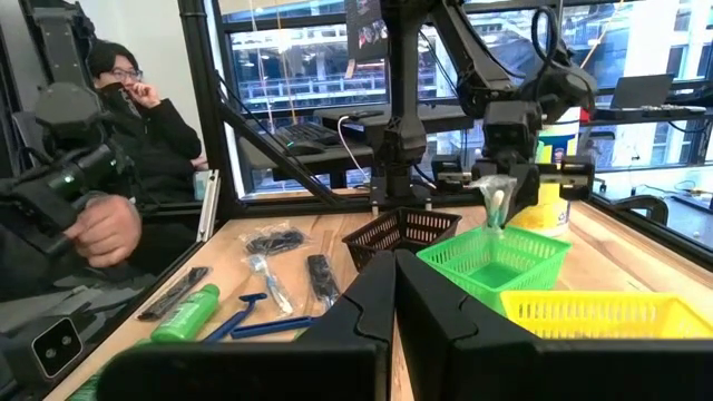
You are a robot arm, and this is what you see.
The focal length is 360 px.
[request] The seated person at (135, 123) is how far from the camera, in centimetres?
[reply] 150.4 centimeters
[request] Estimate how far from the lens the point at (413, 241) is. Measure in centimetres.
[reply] 57.5 centimeters
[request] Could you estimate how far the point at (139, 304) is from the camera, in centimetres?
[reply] 45.9 centimeters
